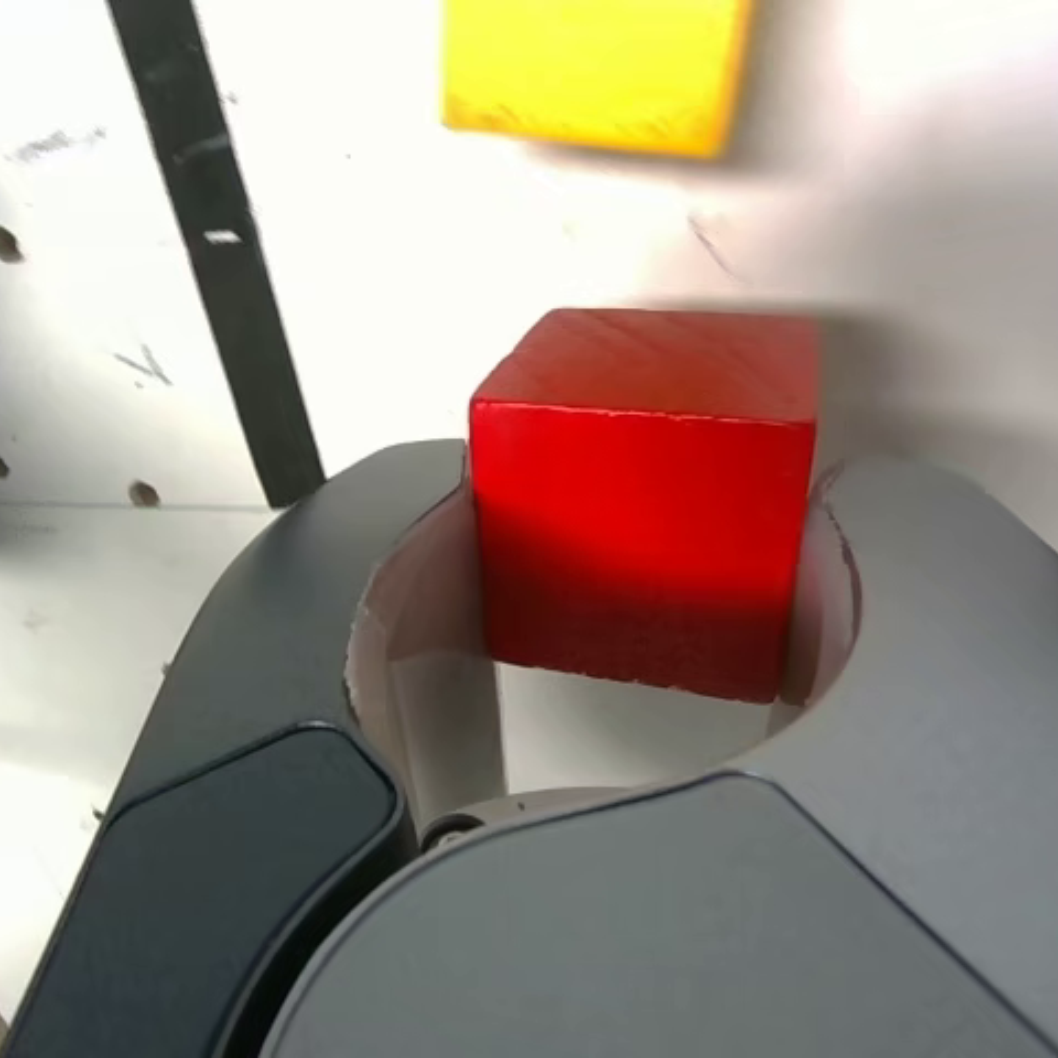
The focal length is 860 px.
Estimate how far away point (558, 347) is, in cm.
12.1
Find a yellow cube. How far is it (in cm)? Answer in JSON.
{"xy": [596, 71], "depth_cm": 11.3}
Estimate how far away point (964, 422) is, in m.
0.160
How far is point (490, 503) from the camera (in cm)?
10.9
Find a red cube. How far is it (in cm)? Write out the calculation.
Location: (646, 503)
Edges: (471, 493), (806, 510)
Span in the image = √((806 - 471)² + (510 - 493)²) = 335 px
Real span ≈ 4.0 cm
Depth = focal length × real span / span in the image = 860 × 4.0 / 335 = 10.3 cm
